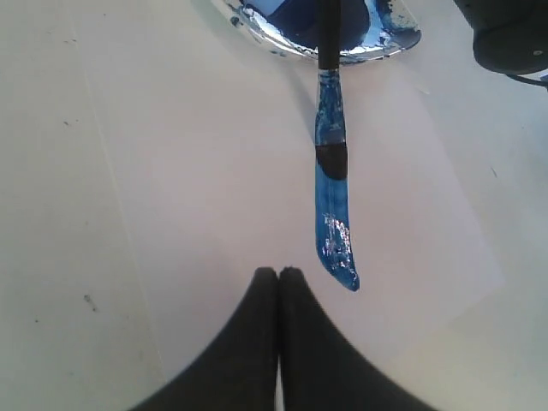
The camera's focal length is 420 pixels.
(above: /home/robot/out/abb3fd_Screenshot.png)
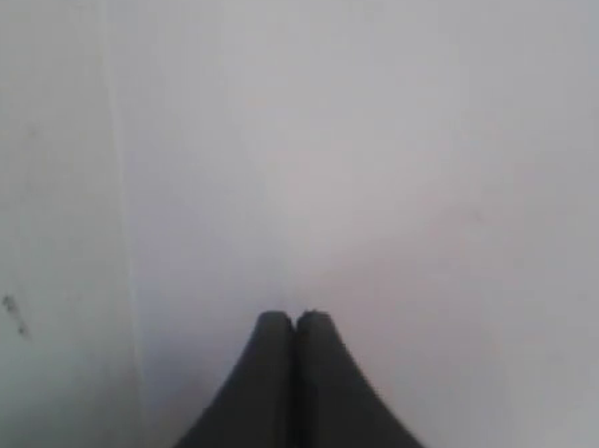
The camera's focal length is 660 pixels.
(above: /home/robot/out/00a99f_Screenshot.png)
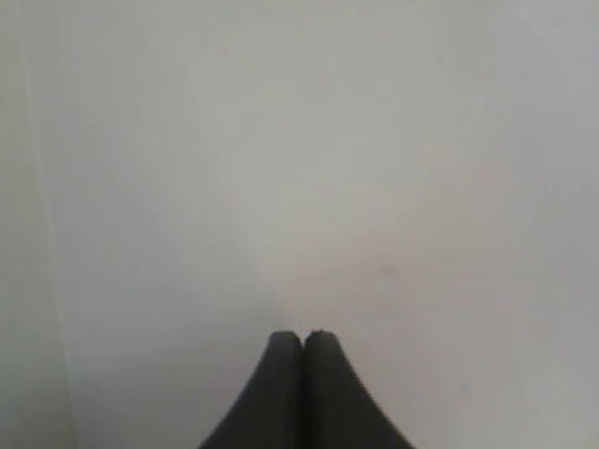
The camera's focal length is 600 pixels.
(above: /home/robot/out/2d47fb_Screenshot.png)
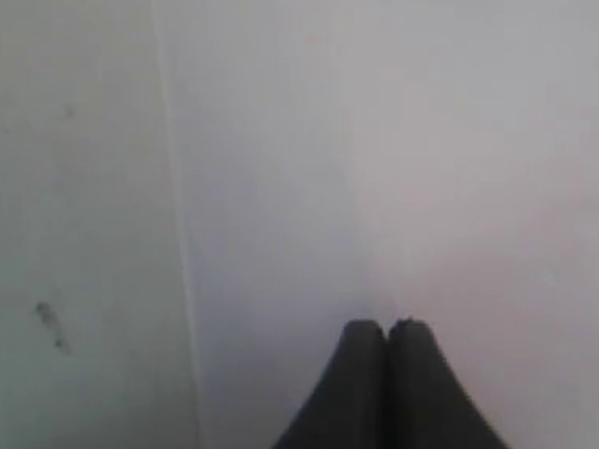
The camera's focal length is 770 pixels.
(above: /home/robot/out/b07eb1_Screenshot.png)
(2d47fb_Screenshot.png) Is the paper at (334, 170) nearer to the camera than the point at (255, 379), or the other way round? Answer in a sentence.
The nearer to the camera, of the point at (255, 379) and the paper at (334, 170), is the point at (255, 379).
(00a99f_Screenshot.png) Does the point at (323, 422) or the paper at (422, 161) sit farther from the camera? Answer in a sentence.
Comparing how far the point at (323, 422) and the paper at (422, 161) are from the camera, the farther is the paper at (422, 161).
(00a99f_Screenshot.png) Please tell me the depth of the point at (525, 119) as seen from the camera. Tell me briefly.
The depth at the point at (525, 119) is 0.194 m.
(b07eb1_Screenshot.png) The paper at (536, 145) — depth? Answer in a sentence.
The range from the camera to the paper at (536, 145) is 0.163 m.
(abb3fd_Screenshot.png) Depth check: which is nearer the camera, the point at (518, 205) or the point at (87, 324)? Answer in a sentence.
Of the point at (518, 205) and the point at (87, 324), the one in front from the camera's view is the point at (87, 324).
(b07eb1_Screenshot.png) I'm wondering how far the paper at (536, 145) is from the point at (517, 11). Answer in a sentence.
distance from the point at (517, 11) to the paper at (536, 145) is roughly 0.030 m
